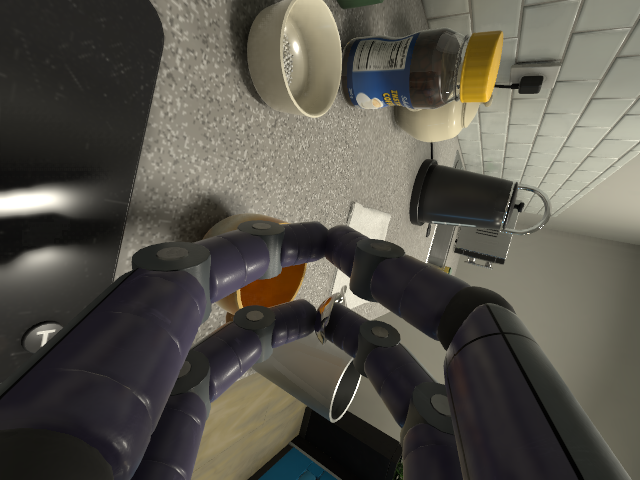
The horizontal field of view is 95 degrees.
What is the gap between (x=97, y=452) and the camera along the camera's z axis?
0.04m

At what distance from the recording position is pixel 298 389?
30.6cm

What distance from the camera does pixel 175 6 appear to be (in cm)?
19.3

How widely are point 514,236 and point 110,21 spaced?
3.06 meters

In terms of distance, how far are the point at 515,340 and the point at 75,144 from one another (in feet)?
0.67

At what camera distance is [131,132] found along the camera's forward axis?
0.17 meters

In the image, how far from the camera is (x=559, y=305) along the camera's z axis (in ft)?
7.92

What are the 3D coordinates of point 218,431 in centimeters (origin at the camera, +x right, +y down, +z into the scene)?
(-60.9, 114.8, 177.1)

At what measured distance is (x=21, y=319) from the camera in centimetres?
15.1

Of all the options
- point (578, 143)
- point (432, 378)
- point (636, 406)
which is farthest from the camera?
point (636, 406)

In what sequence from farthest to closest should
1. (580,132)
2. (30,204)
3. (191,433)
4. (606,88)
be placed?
1. (580,132)
2. (606,88)
3. (30,204)
4. (191,433)

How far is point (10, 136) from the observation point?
5.23 inches

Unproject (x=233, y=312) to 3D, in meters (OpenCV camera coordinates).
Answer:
(-0.066, 0.055, 0.225)

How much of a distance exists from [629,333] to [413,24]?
293.0 centimetres

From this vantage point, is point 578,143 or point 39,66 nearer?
point 39,66

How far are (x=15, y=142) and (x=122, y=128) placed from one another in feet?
0.15

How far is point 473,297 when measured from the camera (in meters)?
0.08

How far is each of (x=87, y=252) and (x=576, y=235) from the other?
3139 mm

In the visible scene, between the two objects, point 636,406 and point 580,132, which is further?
point 636,406

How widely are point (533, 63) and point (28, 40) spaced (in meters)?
0.78

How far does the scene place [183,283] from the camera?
0.08 m

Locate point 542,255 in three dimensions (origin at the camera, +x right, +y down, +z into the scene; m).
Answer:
(1.880, 0.131, 2.495)
